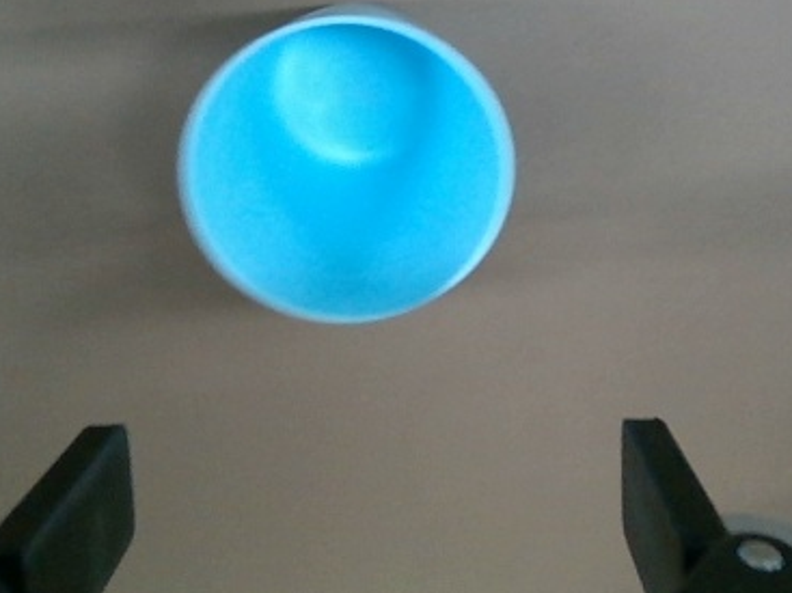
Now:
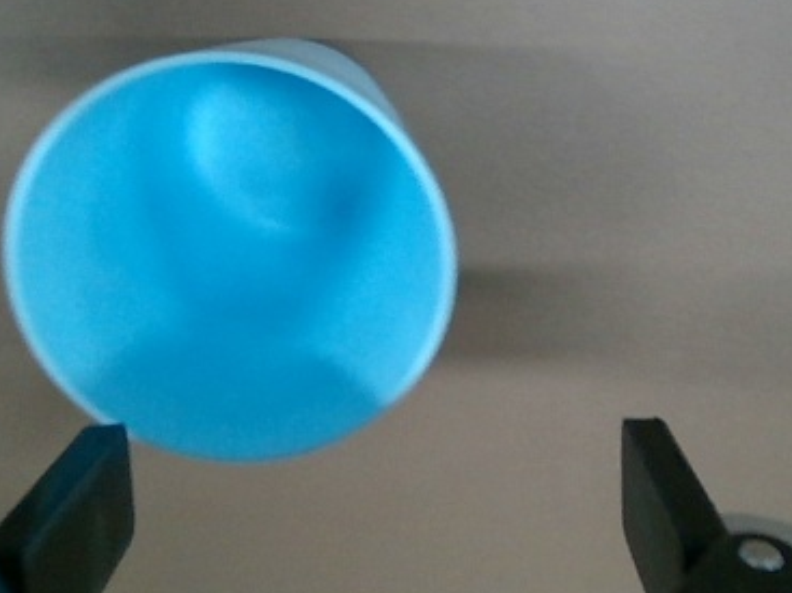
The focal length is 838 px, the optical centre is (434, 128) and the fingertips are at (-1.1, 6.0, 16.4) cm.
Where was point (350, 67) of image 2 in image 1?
[406, 19]
